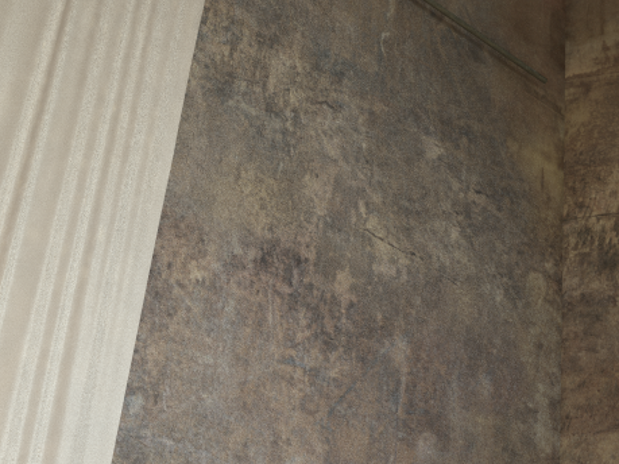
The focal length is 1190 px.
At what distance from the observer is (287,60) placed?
9267mm

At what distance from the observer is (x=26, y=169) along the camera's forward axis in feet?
23.6

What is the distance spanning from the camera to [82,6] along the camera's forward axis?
8017mm

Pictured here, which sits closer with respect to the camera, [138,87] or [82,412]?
[82,412]

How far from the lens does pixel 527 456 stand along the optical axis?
9233 mm

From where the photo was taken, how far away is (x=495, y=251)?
995 centimetres

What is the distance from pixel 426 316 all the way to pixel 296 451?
1822mm

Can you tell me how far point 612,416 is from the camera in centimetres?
948

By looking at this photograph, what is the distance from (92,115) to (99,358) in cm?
162

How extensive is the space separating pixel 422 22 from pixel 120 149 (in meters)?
3.78

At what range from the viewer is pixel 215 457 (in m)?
7.44

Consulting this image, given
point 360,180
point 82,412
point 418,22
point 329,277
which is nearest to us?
point 82,412

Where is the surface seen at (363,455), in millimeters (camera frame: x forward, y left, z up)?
(8196, -377, -1564)

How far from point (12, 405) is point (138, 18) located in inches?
117

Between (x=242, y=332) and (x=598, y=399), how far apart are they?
11.0 ft

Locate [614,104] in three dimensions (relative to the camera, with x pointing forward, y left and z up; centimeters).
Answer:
(1121, -287, 119)

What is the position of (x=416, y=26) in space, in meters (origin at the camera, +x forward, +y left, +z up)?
(10.44, -0.93, 1.76)

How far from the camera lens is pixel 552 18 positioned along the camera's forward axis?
11868 millimetres

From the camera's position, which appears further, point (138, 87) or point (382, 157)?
point (382, 157)

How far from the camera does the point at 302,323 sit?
833 cm

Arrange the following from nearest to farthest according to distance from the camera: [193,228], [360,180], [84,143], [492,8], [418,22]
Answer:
[84,143] → [193,228] → [360,180] → [418,22] → [492,8]

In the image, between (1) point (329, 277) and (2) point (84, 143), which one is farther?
(1) point (329, 277)

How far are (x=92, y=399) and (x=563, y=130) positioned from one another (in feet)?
19.7
